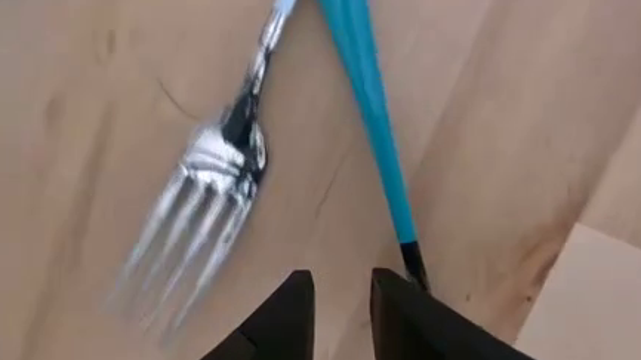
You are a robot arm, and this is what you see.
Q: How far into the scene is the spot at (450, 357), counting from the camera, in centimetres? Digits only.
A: 6.8
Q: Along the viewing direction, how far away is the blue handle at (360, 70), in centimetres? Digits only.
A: 12.0
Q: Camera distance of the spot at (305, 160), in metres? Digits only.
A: 0.132
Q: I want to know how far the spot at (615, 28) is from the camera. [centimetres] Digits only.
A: 12.6
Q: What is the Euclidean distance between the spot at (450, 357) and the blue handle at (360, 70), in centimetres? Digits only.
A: 7.4
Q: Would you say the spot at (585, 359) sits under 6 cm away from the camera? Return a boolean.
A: false
